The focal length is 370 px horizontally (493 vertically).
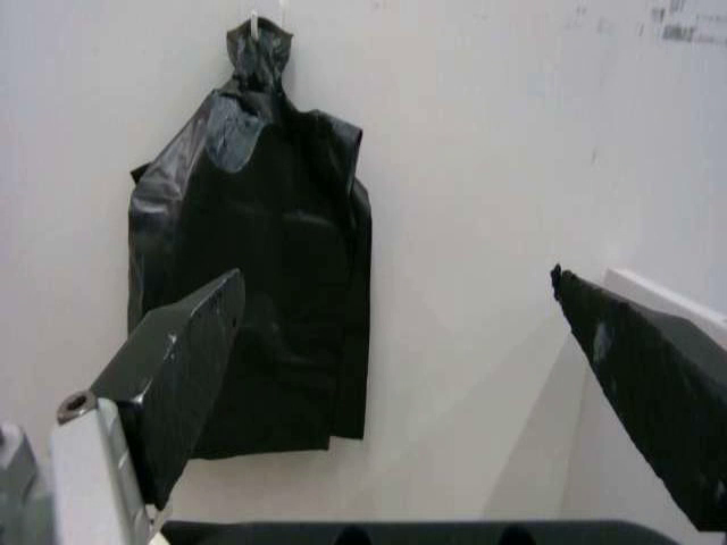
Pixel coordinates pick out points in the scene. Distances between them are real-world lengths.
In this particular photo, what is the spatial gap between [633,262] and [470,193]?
25.1 centimetres

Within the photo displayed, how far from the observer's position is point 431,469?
0.561m

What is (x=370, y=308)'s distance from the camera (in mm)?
515

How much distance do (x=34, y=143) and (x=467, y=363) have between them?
0.619 metres

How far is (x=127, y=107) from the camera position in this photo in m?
0.463

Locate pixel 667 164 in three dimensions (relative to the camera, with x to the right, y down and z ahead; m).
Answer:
(0.421, -0.116, 0.497)

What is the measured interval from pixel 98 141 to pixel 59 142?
0.049m

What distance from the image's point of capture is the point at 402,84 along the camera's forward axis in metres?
0.470

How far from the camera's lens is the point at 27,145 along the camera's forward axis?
0.468 metres

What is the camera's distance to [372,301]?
0.513m

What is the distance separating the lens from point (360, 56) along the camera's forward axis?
0.462m

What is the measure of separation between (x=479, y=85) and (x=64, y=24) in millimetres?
520

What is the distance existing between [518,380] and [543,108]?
0.946 feet

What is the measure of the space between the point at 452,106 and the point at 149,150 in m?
0.395

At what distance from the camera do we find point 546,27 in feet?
1.522

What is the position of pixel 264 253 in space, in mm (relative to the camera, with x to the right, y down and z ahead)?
(-121, -22, 467)

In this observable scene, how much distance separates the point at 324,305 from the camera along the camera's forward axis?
0.482 meters

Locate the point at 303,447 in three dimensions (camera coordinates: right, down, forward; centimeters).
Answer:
(-7.8, 17.9, 51.5)
